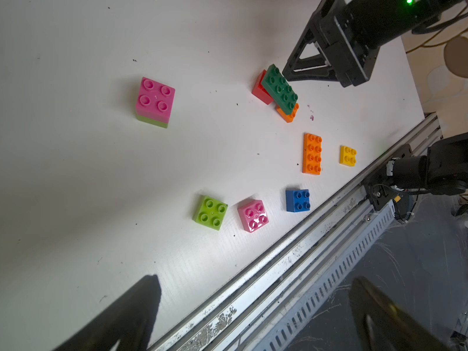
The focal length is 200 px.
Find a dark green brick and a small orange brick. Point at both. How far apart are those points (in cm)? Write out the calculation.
Dark green brick: pixel (274, 82), depth ≈ 28.0 cm
Small orange brick: pixel (313, 140), depth ≈ 32.9 cm
Offset in the image plane ≈ 10.0 cm
Depth offset = 32.9 − 28.0 = 4.9 cm
Straight-line distance = √(offset in the image plane² + depth offset²) = √(10.0² + 4.9²) = 11.1 cm
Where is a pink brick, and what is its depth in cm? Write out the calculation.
Pixel: (254, 218)
Opposite edges: (248, 203), (258, 228)
Size in the image = √((258 − 248)² + (228 − 203)²) = 27 px
Physical size ≈ 3.5 cm
Distance from the camera = focal length × physical size / size in the image = 200 × 3.5 / 27 = 25.9 cm
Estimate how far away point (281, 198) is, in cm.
30.4
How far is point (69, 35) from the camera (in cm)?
20.0
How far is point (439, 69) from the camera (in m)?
0.54
